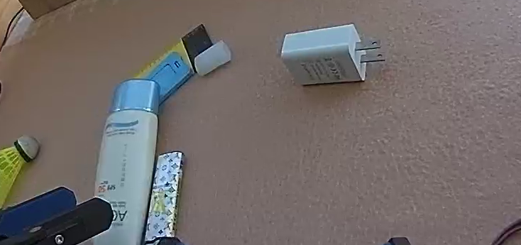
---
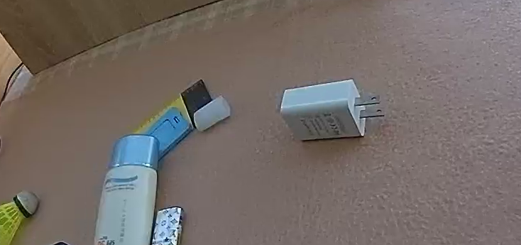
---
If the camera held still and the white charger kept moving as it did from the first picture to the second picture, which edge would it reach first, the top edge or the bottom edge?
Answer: The bottom edge.
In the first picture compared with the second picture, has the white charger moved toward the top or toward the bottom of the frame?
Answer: Toward the top.
